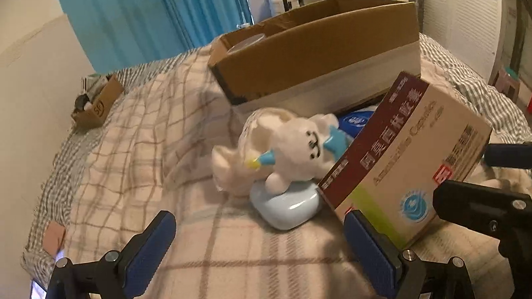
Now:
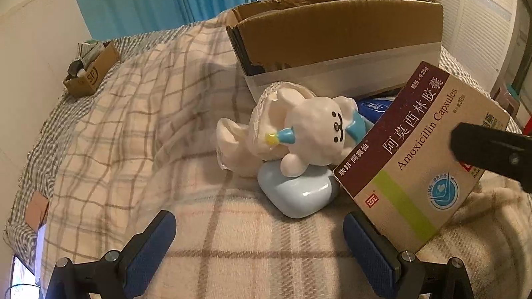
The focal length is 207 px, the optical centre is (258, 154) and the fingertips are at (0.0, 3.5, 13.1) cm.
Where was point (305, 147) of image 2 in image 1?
[286, 166]
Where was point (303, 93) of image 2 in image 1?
[283, 116]
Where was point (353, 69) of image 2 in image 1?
[332, 85]
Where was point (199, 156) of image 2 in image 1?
[200, 181]
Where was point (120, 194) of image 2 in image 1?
[134, 219]
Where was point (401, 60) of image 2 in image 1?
[380, 67]
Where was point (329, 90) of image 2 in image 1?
[309, 109]
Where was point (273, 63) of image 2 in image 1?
[253, 93]
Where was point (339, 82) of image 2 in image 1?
[320, 99]
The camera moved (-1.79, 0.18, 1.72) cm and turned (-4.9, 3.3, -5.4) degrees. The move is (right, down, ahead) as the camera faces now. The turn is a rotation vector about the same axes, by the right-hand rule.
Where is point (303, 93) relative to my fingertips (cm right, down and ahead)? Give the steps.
Same point in image 1: (283, 116)
Lens distortion: too large to triangulate
Depth by eye: about 14.6 cm
Right of the camera: about 3.3 cm
Down from the camera: about -4.5 cm
Offset = (right, down, depth) - fingertips = (3.3, -4.5, 14.6) - (0.0, 3.5, 13.1) = (3.3, -8.0, 1.5) cm
If I closed now, would that point be between the fingertips? no
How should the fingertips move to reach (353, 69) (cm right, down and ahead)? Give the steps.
Same point in image 1: (332, 85)
Lens distortion: too large to triangulate
Depth by eye: about 14.6 cm
Right of the camera: about 7.8 cm
Down from the camera: about -7.0 cm
Offset = (right, down, depth) - fingertips = (7.8, -7.0, 14.6) - (0.0, 3.5, 13.1) = (7.8, -10.5, 1.5) cm
If I closed now, would that point be between the fingertips? no
